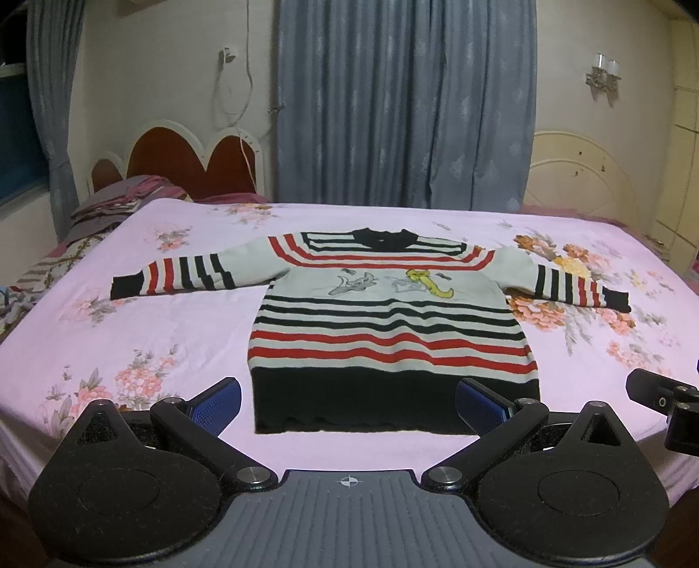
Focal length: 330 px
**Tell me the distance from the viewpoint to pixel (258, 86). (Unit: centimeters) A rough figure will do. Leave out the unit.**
156

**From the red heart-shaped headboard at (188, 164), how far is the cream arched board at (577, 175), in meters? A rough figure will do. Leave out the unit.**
2.65

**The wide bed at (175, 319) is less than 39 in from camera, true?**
Yes

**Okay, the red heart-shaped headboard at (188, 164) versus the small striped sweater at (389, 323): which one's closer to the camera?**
small striped sweater

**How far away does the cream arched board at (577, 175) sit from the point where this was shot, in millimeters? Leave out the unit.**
1776

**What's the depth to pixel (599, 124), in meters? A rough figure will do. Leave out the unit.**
1.55

